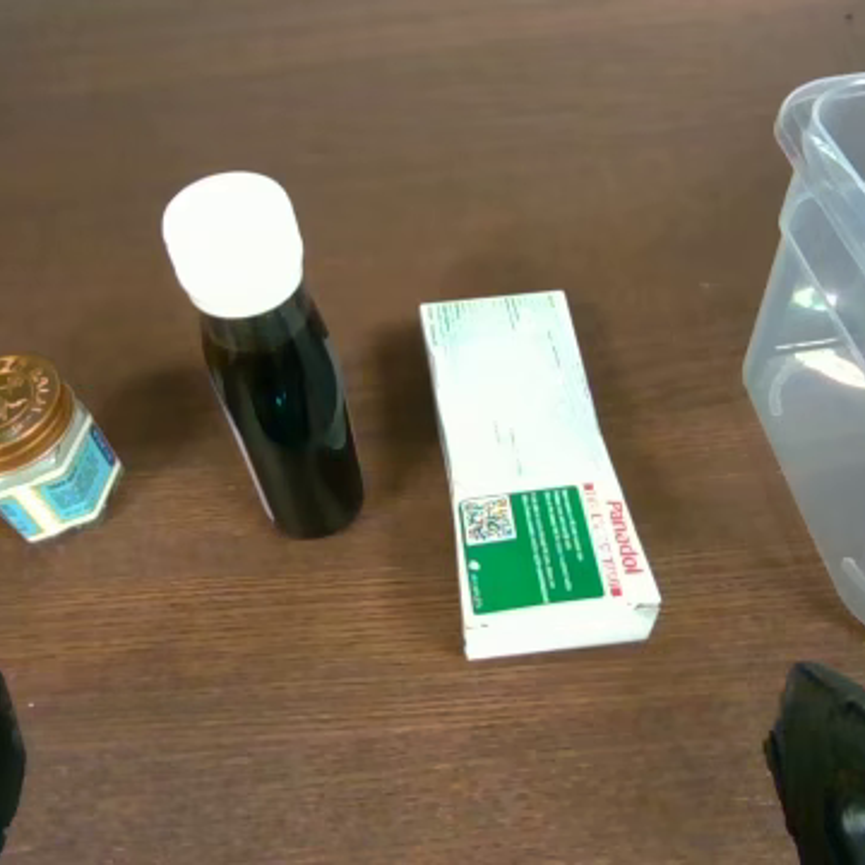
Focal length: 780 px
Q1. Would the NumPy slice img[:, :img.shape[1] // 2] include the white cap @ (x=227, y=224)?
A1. yes

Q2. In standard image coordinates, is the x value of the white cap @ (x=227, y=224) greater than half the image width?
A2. no

